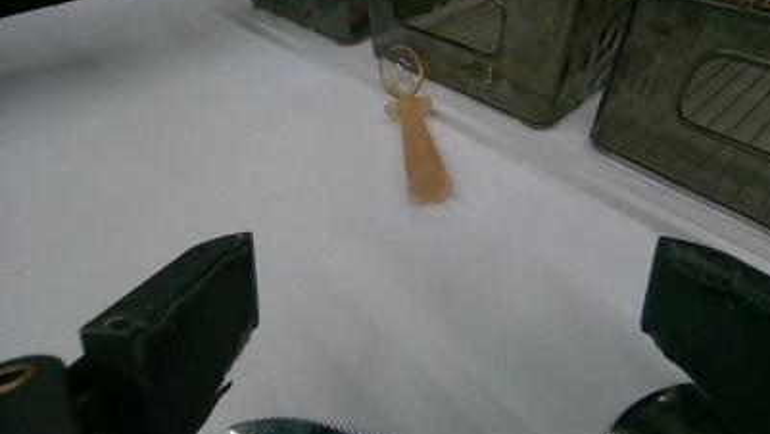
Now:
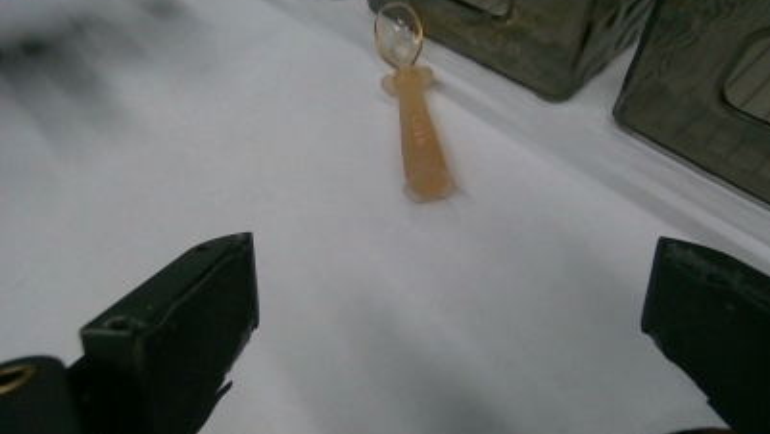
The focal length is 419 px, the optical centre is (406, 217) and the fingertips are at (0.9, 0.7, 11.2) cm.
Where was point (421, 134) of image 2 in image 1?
[422, 144]
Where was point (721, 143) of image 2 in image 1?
[685, 157]
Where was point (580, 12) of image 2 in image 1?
[559, 50]
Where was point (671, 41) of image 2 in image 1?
[634, 73]
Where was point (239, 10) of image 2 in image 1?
[254, 52]
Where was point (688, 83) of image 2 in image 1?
[652, 105]
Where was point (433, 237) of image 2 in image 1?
[432, 232]
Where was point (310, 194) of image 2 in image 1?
[317, 197]
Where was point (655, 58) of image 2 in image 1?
[623, 86]
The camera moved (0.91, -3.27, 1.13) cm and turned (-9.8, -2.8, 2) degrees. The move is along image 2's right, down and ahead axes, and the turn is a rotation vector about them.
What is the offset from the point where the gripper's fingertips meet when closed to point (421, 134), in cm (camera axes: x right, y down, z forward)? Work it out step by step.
Match in image 1: (422, 144)
Lens distortion: small
With the camera's turn undone = (422, 144) rotated by (9.8, 2.8, -2) degrees = (440, 66)
Shift in y = 66 − 134 = -68 px
Pixels from centre = 66 − 217 = -151 px
Depth = (focal length × move down − pixels from centre × move ahead) / shift = (419 × (-3.27) − (-151) × 1.13) / (-68) = (-1370.13 − (-170.63)) / (-68) = -1199.5 / (-68) = 17.6 cm
Right of the camera = (x − centre x) × depth / focal length = (421 − 406) × 17.6 / 419 = 0.6 cm
Down from the camera = (y − centre y) × depth / focal length = (134 − 217) × 17.6 / 419 = -3.5 cm
From the fingertips = (right, down, depth) − fingertips = (0.6, -3.5, 17.6) − (0.9, 0.7, 11.2) = (-0.3, -4.2, 6.4) cm
Would the fingertips close on that exact spot? no
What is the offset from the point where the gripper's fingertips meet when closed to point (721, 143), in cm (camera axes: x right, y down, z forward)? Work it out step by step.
Match in image 1: (685, 157)
Lens distortion: small
With the camera's turn undone = (685, 157) rotated by (9.8, 2.8, -2) degrees = (725, 67)
Shift in y = 67 − 143 = -76 px
Pixels from centre = 67 − 217 = -150 px
Depth = (focal length × move down − pixels from centre × move ahead) / shift = (419 × (-3.27) − (-150) × 1.13) / (-76) = (-1370.13 − (-169.5)) / (-76) = -1200.63 / (-76) = 15.8 cm
Right of the camera = (x − centre x) × depth / focal length = (721 − 406) × 15.8 / 419 = 11.9 cm
Down from the camera = (y − centre y) × depth / focal length = (143 − 217) × 15.8 / 419 = -2.8 cm
From the fingertips = (right, down, depth) − fingertips = (11.9, -2.8, 15.8) − (0.9, 0.7, 11.2) = (11.0, -3.5, 4.6) cm
Would the fingertips close on that exact spot? no
